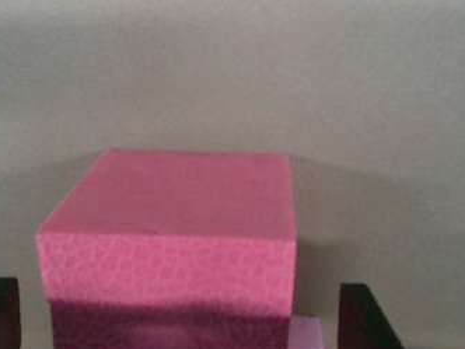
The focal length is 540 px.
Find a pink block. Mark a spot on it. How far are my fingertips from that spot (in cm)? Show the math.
Where the fingertips would meet: at (180, 310), depth ≈ 16.4 cm
Pink block: at (168, 247), depth ≈ 12.3 cm
Ahead = object depth - fingertip depth = 12.3 - 16.4 = -4.1 cm
Right of the fingertips ≈ 0.0 cm
Down from the fingertips ≈ -3.0 cm
Total distance = sqrt(ahead^2 + right^2 + down^2) = sqrt((-4.1)^2 + 0.0^2 + (-3.0)^2) = 5.1 cm
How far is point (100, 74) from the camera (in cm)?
17.5
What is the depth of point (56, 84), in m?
0.177
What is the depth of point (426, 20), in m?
0.162
